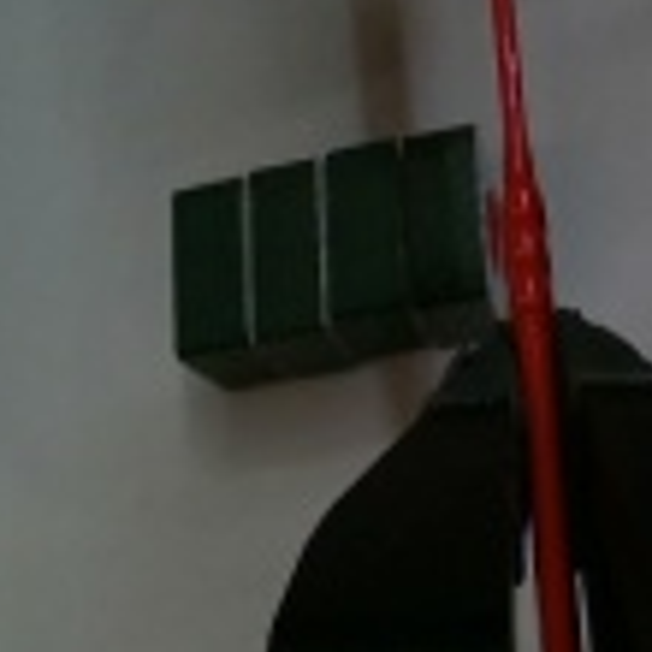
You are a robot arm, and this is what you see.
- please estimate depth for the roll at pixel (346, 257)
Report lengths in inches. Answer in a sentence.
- Its depth is about 9.1 in.
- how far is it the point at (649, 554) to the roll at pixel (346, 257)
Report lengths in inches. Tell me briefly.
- About 6.1 in, straight-line.
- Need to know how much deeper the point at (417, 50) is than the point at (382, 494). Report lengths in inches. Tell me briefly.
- by 6.9 in
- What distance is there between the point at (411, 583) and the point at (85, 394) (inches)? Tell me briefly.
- About 8.3 in apart.
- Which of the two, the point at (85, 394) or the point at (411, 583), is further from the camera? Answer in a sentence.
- It would be the point at (85, 394).
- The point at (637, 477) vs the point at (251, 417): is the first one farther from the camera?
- nope
